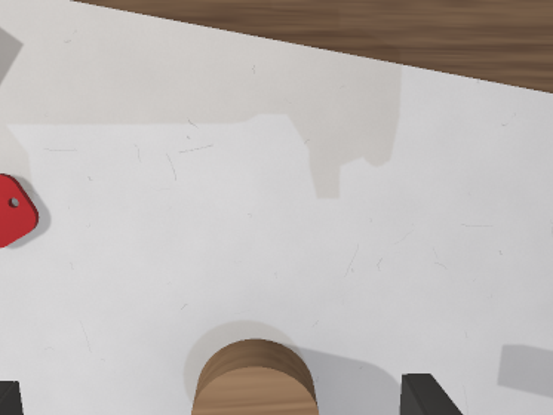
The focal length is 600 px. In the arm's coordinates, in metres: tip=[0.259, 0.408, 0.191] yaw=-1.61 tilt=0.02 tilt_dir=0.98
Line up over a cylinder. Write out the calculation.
Cylinder: at (255, 411)
Where the gripper would land: (231, 278)
Error right in the picture ≈ 0.010 m
Error up in the picture ≈ -0.045 m
Picture right, in the arm's axes = (cos(yaw), sin(yaw)) = (cos(-1.61), sin(-1.61)) = (-0.039, -0.999)
Picture up, in the arm's axes = (-sin(yaw), cos(yaw)) = (0.999, -0.039)
Move = error right * picture right + error up * picture up = 0.010 * (-0.039, -0.999) + (-0.045) * (0.999, -0.039) = (-0.045, -0.008) m
Target = tip + move = (0.259, 0.408) + (-0.045, -0.008) = (0.214, 0.400) m
Distance to move = sqrt((-0.045)^2 + (-0.008)^2) = 0.046 m
Lined up to begin with (within 0.02 m)? 0.046 >= 0.02, so no
